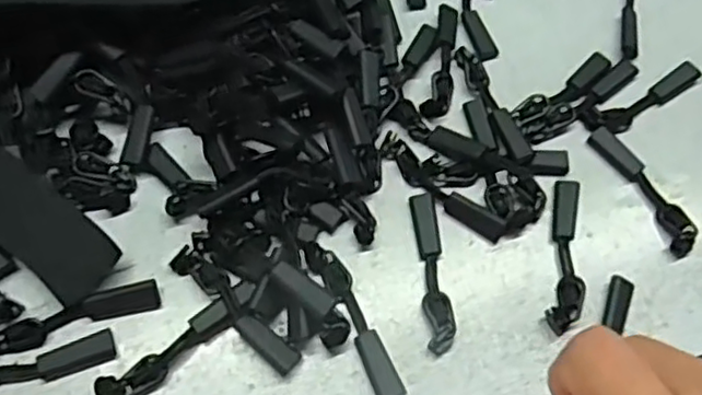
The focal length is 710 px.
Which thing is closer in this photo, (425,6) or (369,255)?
(369,255)

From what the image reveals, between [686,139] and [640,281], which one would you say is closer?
[640,281]

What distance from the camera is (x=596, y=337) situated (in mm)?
191

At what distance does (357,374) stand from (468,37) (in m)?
0.146

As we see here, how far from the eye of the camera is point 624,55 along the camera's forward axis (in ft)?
0.950

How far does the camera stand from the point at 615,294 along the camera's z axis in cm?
24.5

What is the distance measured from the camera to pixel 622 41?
0.292 metres

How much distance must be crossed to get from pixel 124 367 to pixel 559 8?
22.6 cm

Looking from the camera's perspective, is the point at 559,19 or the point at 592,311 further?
the point at 559,19

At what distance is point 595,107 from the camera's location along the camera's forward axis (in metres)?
0.275

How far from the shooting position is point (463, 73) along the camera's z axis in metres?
0.286

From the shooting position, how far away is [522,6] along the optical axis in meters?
0.306

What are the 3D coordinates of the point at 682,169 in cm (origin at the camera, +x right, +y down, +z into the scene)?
(13.3, -1.1, 27.2)

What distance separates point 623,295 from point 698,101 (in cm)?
9.8

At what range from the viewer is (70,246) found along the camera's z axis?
0.246 meters

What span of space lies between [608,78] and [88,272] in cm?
21.2

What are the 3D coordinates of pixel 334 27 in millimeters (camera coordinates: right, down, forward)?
(-6, -64, 265)

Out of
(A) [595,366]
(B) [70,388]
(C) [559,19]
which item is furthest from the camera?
(C) [559,19]

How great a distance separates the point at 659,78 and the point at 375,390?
17.3 cm

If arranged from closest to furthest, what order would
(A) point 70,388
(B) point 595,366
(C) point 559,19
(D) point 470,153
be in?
1. (B) point 595,366
2. (A) point 70,388
3. (D) point 470,153
4. (C) point 559,19

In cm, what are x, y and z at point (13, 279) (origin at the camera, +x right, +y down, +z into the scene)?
(-11.3, 2.7, 25.1)

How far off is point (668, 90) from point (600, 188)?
5.6cm

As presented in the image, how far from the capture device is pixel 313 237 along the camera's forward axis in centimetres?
25.7
